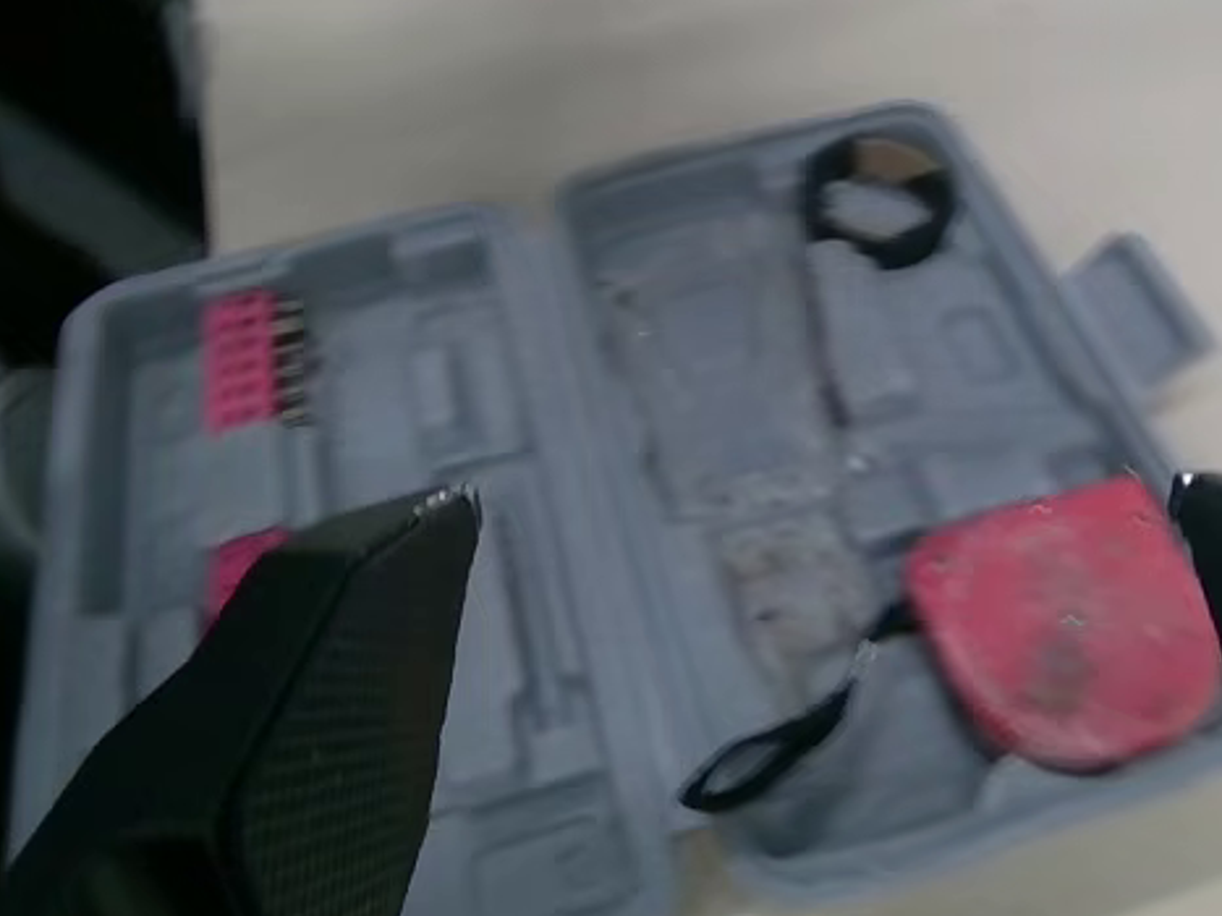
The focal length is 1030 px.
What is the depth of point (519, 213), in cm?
31.5
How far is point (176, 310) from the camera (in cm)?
27.6
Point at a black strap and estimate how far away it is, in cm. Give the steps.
Position in the image: (836, 163)
Edges: (806, 171), (945, 227)
Size in the image = √((945 - 806)² + (227 - 171)²) = 150 px
Real size ≈ 4.3 cm
Depth = focal length · real size / size in the image = 1030 · 4.3 / 150 = 29.5 cm
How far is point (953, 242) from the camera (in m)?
0.283
